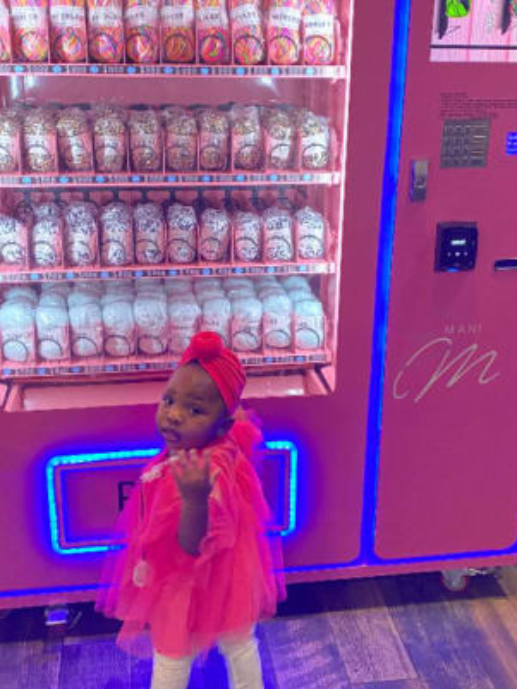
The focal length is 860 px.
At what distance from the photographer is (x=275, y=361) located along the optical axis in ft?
8.44

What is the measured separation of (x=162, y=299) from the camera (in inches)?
100

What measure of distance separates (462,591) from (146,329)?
1.39 metres

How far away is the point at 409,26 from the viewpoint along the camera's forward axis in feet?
7.23

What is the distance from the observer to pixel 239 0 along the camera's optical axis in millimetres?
2287

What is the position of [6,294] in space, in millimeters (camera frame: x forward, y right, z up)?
(2604, -767, 152)

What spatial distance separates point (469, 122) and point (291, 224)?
0.57 metres

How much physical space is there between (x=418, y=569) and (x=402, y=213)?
117 cm

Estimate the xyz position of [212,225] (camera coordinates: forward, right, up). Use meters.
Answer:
(2.46, -0.13, 0.34)

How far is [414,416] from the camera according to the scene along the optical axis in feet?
8.53

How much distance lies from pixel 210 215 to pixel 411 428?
883mm

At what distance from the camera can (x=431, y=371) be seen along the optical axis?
101 inches

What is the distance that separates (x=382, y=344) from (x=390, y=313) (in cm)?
10

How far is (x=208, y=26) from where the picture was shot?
227 cm

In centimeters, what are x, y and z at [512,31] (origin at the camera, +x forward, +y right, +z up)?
(227, 68, 84)

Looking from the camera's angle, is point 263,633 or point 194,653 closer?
point 194,653

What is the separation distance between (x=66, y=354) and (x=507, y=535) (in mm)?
1524

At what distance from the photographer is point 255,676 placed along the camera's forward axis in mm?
2237

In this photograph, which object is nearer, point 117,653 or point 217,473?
point 217,473

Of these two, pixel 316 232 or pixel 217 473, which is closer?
pixel 217 473

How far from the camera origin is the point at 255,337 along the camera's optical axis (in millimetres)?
2577
